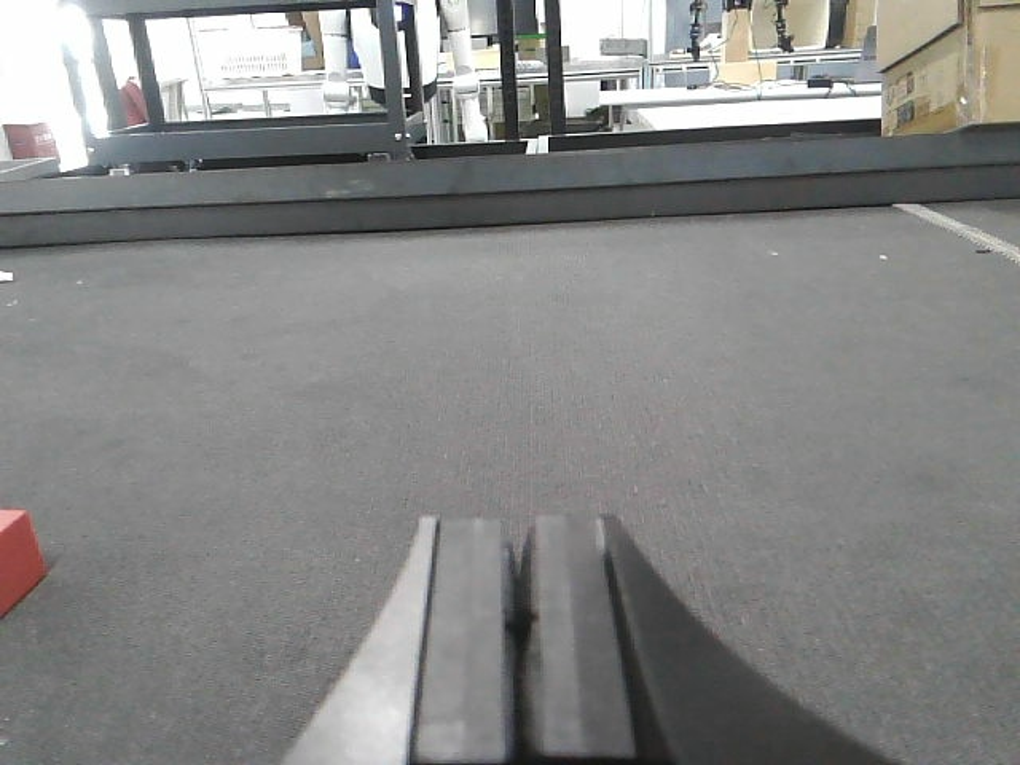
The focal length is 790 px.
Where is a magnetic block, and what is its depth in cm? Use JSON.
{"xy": [18, 558], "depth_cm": 34.4}
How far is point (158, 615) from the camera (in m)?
0.330
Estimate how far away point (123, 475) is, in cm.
44.0
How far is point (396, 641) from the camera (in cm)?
8.7
